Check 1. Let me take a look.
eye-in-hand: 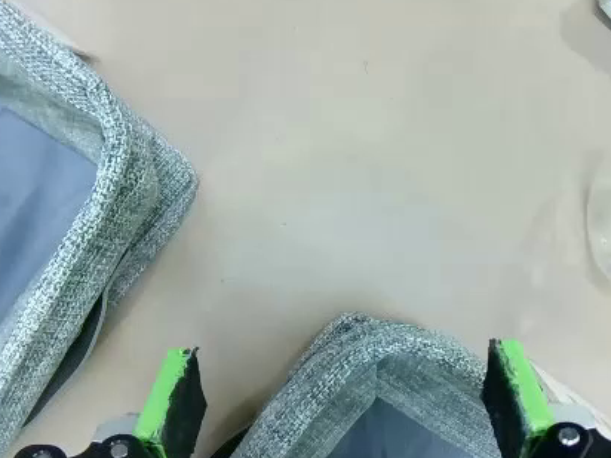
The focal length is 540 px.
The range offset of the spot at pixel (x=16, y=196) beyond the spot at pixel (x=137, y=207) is 0.058 m.
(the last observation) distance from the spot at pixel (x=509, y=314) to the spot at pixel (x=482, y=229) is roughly 0.049 m
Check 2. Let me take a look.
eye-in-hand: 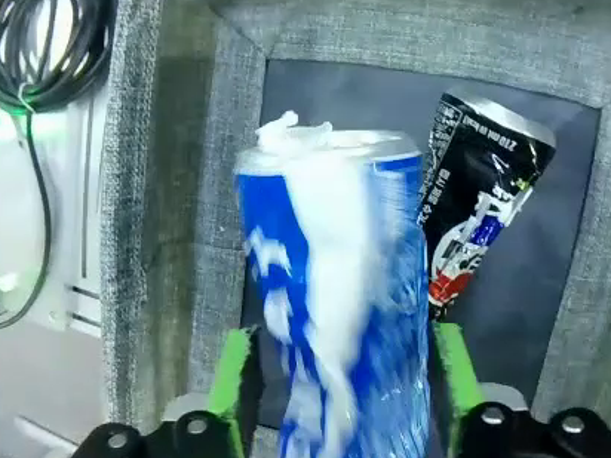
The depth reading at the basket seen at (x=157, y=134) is 0.227 m.
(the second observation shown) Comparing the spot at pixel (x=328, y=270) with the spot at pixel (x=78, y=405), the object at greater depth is the spot at pixel (x=78, y=405).
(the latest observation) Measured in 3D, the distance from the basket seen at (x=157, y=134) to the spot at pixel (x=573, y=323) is 0.210 m.
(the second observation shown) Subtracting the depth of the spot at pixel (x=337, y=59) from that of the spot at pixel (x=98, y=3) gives 0.169 m.
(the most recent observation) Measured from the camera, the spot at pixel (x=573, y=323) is 0.229 m away.
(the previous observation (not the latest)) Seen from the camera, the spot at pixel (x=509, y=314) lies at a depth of 0.273 m.
